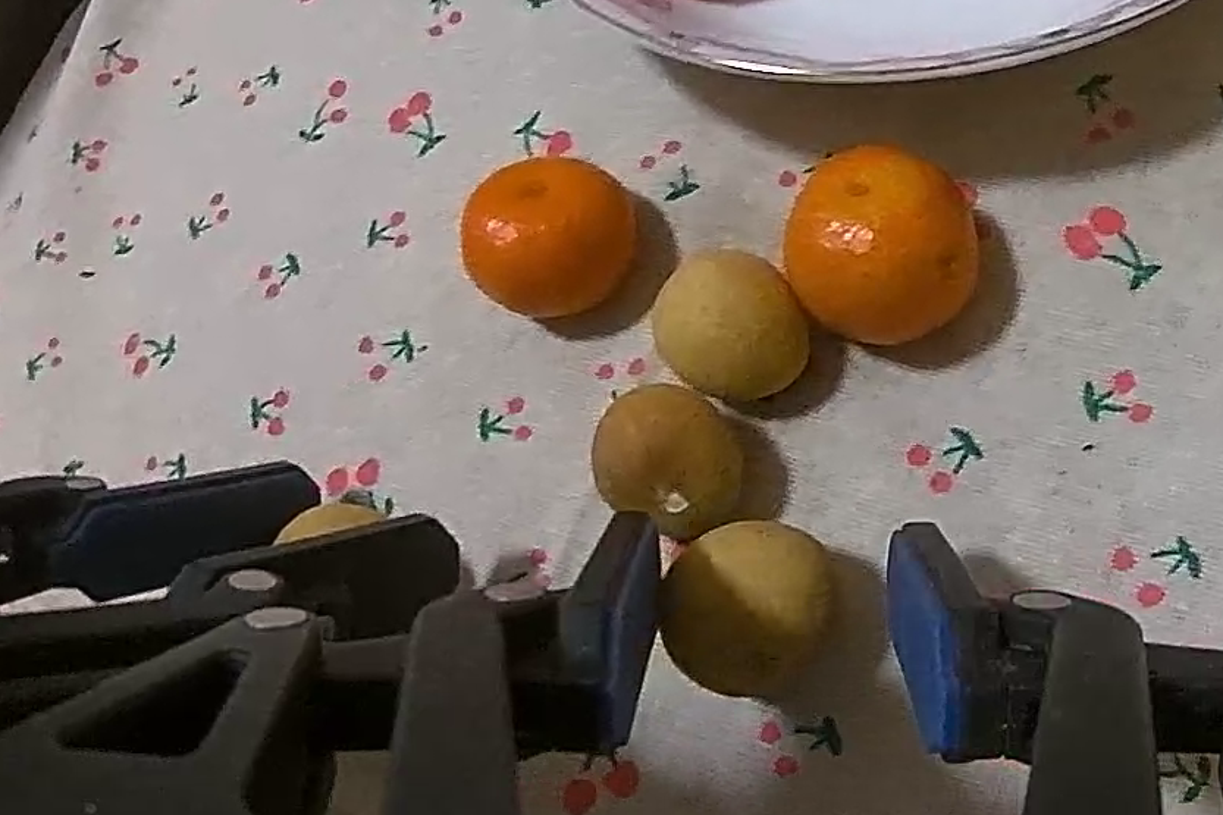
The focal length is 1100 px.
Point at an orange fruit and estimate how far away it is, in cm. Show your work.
Position in the image: (875, 235)
Edge pixels: (793, 202), (973, 292)
Span in the image = √((973 − 793)² + (292 − 202)²) = 201 px
True span ≈ 3.4 cm
Distance from the camera = focal length × true span ÷ span in the image = 1100 × 3.4 ÷ 201 = 18.6 cm
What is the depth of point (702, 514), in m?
0.177
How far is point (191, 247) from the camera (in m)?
0.252
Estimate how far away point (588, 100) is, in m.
0.237
